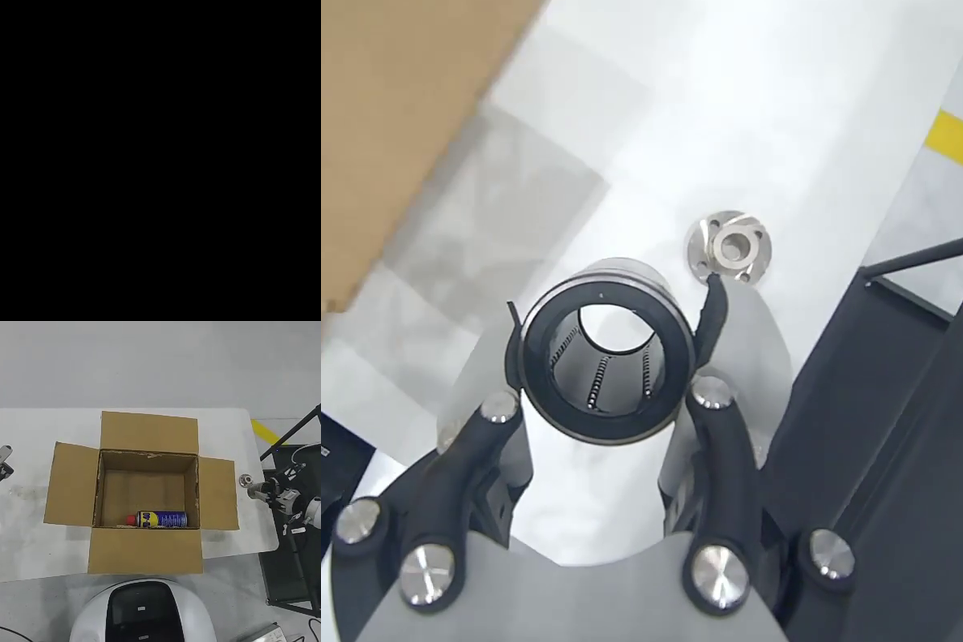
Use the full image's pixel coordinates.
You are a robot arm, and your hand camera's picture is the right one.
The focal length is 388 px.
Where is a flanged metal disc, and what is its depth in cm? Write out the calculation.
Pixel: (730, 248)
Edges: (687, 244), (772, 250)
Apparent size = √((772 − 687)² + (250 − 244)²) = 85 px
Real size ≈ 5.7 cm
Distance = focal length × real size ÷ apparent size = 388 × 5.7 ÷ 85 = 26.0 cm
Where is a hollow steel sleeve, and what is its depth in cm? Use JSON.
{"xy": [598, 381], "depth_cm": 12.0}
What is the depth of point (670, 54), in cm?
28.4
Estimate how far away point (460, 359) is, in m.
0.308
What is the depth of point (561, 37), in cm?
29.5
